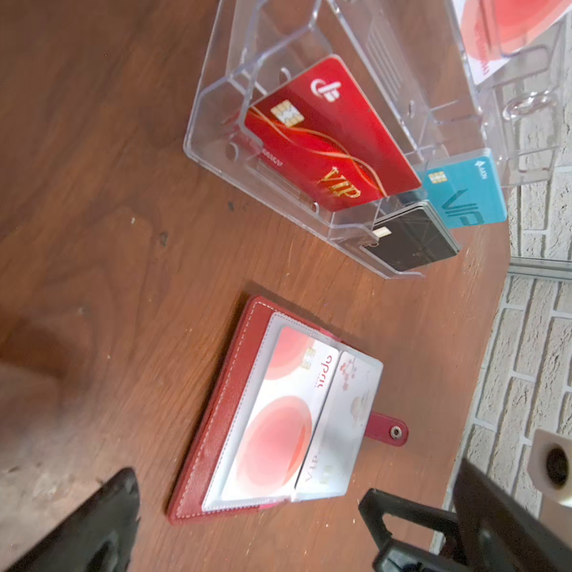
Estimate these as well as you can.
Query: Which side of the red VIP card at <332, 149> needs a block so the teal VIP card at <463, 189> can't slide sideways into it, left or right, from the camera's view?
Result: right
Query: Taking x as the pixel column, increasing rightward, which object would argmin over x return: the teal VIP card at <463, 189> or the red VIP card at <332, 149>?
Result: the red VIP card
